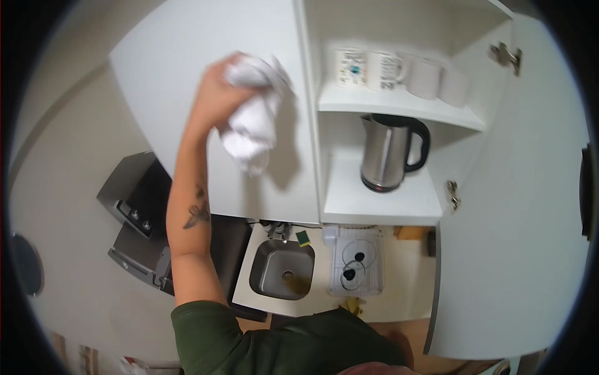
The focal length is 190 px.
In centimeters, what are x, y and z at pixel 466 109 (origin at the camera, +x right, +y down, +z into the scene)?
(44.2, -22.1, 33.1)

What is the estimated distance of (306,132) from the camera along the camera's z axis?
0.367 m

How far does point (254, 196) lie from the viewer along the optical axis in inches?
22.31

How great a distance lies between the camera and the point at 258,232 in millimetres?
1212

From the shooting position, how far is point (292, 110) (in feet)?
1.086

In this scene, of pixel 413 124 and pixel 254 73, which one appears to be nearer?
pixel 254 73

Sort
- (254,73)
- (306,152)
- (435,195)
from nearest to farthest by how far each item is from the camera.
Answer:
(254,73) → (306,152) → (435,195)

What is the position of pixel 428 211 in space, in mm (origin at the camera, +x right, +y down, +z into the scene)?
(448, 69, 566)

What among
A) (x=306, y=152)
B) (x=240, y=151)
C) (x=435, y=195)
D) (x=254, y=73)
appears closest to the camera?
(x=254, y=73)

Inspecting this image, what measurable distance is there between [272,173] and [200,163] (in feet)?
0.789

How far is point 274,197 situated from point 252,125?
33.4 cm

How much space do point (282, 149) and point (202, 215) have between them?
0.217 meters

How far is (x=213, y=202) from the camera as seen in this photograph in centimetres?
63.2

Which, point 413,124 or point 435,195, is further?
point 435,195

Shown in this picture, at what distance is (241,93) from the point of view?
0.197 m

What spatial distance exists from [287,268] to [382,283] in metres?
0.655

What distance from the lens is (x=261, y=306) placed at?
3.111 ft

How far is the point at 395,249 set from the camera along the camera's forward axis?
40.91 inches

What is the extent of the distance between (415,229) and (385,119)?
819mm

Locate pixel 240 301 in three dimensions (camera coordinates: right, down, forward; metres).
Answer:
(-0.360, 0.648, 0.968)

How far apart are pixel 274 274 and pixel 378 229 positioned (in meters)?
0.760

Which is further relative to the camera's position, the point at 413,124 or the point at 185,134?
the point at 413,124

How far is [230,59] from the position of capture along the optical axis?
18.2 centimetres
